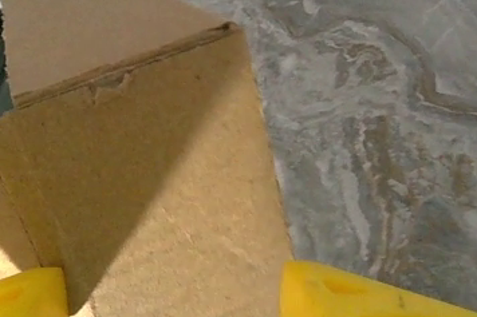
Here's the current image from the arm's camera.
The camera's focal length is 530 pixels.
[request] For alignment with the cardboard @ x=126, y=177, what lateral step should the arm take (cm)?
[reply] 0.8 centimeters to the left
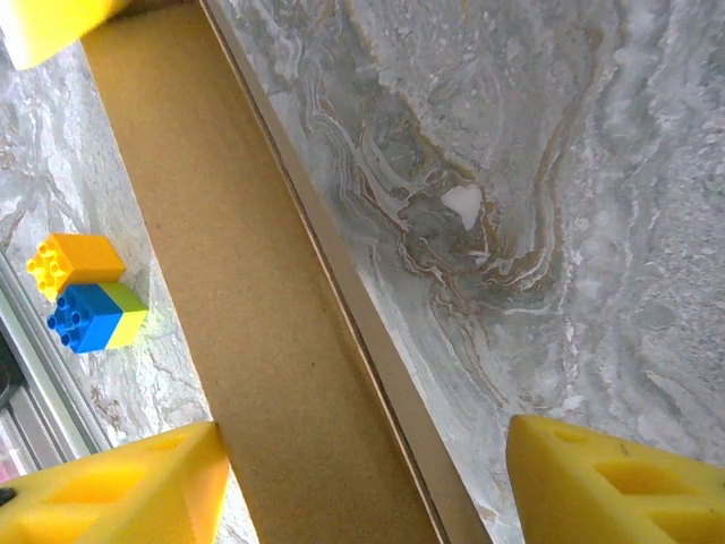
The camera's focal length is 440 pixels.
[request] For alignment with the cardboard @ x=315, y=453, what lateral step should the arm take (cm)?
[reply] 1.1 centimeters to the left
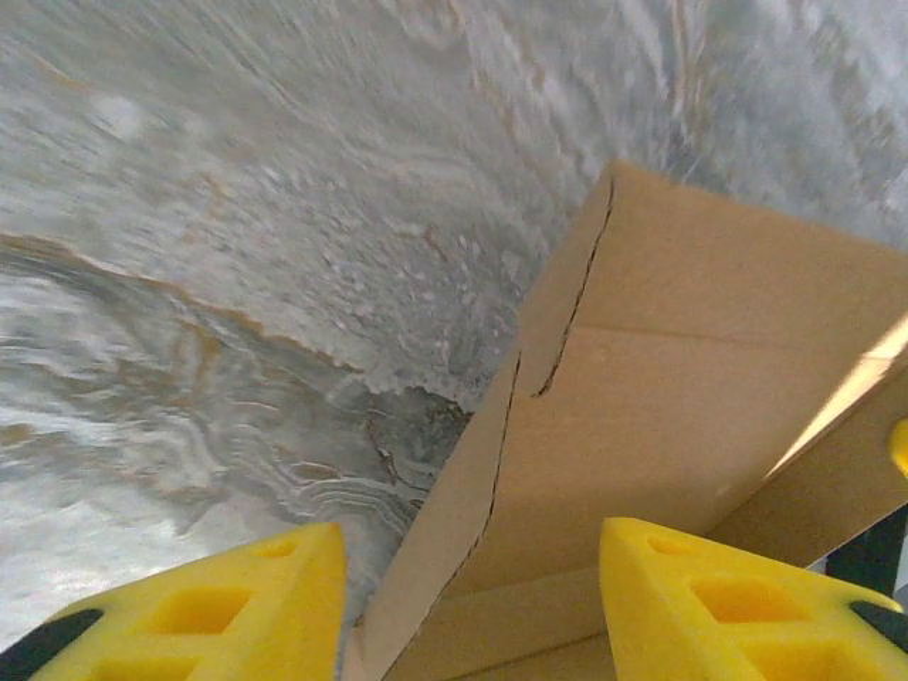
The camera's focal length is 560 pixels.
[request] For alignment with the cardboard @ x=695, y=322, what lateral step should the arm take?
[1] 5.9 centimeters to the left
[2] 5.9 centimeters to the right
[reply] [2]
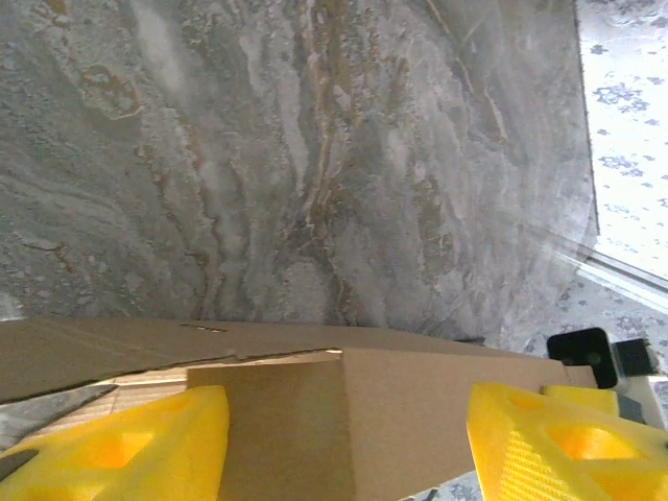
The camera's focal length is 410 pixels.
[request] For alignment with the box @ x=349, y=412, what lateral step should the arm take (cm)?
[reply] 0.1 centimeters to the right
